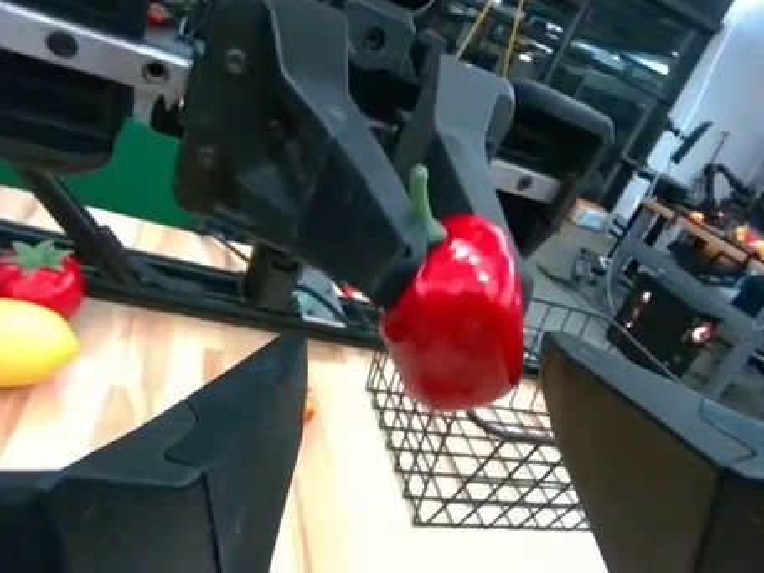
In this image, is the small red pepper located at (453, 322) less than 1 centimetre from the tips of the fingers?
no
